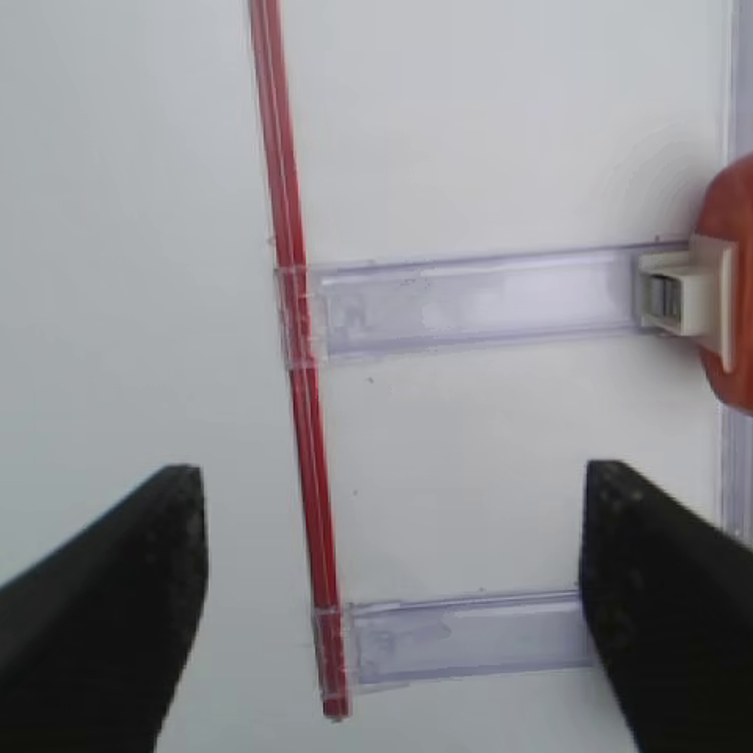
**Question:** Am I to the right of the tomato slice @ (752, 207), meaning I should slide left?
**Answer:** No.

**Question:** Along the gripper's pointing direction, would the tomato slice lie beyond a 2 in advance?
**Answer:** Yes.

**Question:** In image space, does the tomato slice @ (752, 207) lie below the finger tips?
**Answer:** No.

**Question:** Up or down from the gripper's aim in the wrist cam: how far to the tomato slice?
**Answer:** Up by 0.9 in.

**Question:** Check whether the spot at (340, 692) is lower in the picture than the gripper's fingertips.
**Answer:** Yes.

